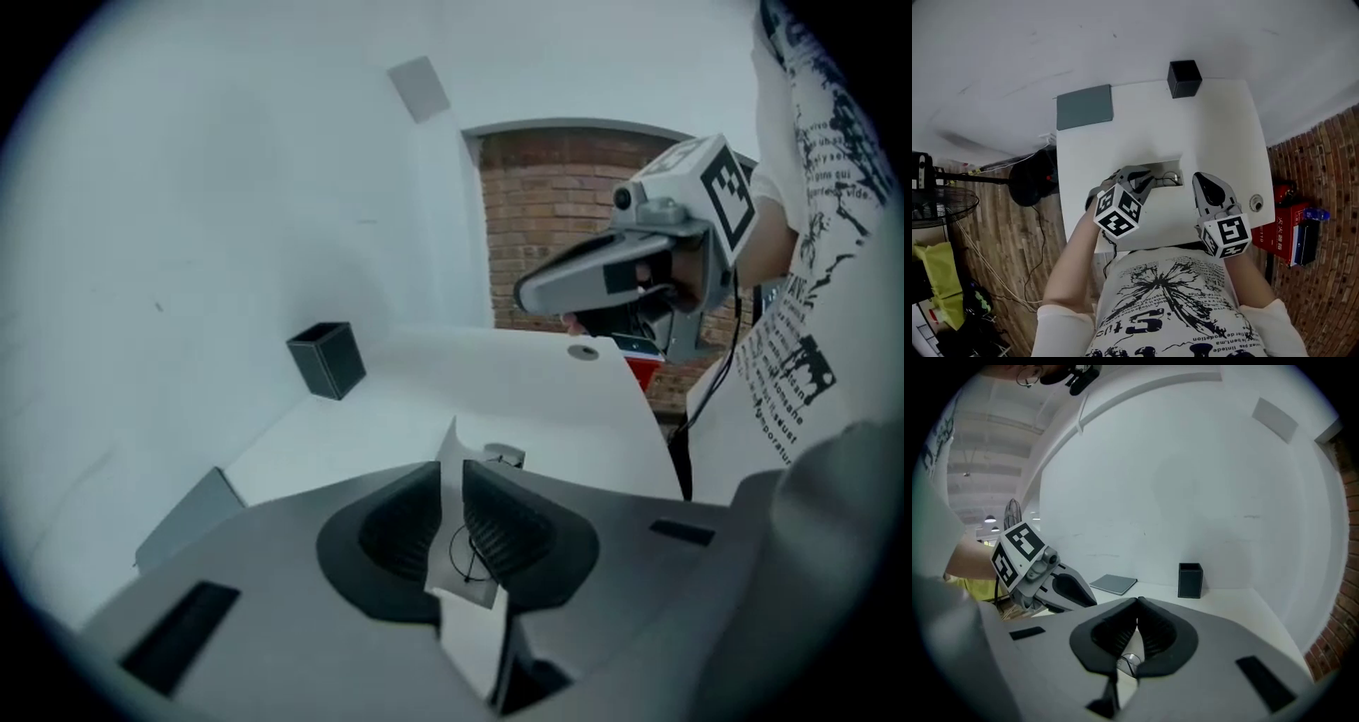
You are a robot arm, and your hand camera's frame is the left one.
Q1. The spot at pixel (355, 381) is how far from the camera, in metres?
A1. 0.408 m

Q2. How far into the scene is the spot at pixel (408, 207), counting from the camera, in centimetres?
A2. 64.2 cm

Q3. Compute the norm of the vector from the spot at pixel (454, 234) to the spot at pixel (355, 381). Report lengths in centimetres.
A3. 69.2 cm

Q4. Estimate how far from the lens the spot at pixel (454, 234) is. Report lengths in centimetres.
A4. 77.9 cm

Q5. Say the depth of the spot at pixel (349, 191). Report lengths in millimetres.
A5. 412 mm

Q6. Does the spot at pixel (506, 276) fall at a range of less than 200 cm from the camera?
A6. yes

